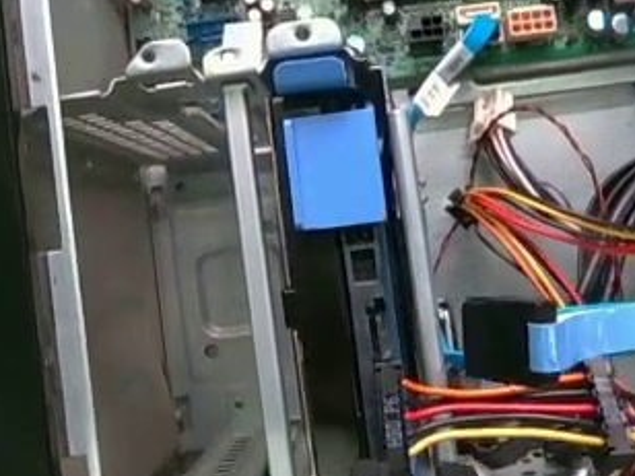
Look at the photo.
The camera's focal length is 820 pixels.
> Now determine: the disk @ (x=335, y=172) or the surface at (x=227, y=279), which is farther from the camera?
surface at (x=227, y=279)
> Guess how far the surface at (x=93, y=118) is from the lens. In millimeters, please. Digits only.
223
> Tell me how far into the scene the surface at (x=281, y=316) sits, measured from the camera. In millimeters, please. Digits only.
196
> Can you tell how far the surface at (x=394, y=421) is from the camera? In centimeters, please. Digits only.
18
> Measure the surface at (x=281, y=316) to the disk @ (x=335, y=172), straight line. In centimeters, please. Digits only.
4
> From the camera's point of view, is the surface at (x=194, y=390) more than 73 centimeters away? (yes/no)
No
